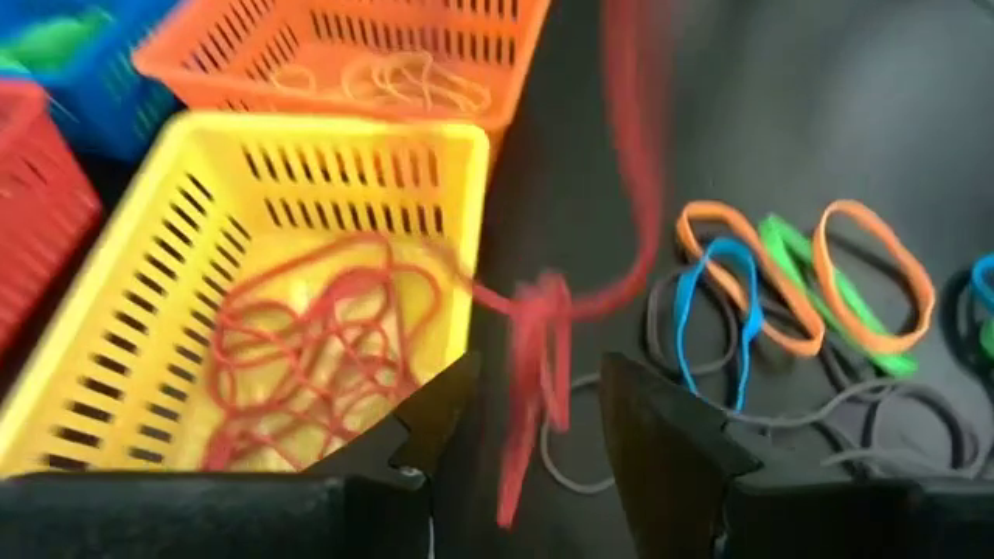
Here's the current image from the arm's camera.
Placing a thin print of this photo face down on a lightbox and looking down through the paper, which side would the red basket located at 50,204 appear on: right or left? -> right
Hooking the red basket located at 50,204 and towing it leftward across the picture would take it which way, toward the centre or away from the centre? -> away from the centre
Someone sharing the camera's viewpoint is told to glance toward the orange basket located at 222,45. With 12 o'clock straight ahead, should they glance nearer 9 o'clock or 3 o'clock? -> 9 o'clock
